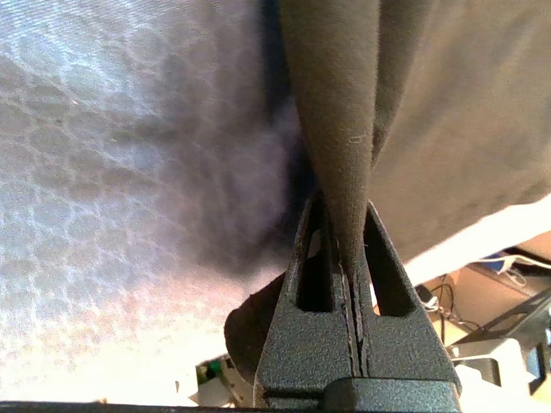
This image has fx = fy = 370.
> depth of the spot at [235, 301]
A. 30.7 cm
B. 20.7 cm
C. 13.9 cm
C
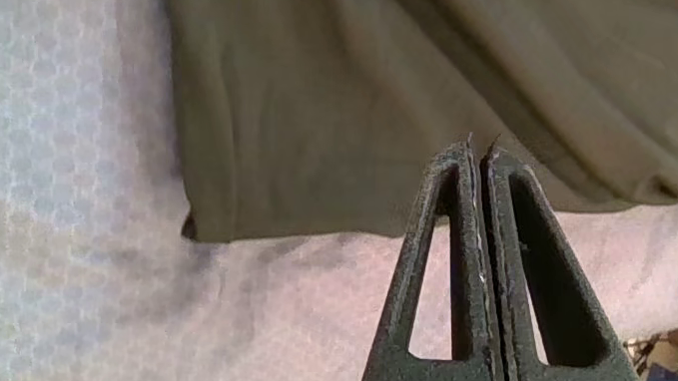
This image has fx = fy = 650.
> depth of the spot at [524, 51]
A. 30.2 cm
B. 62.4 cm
A
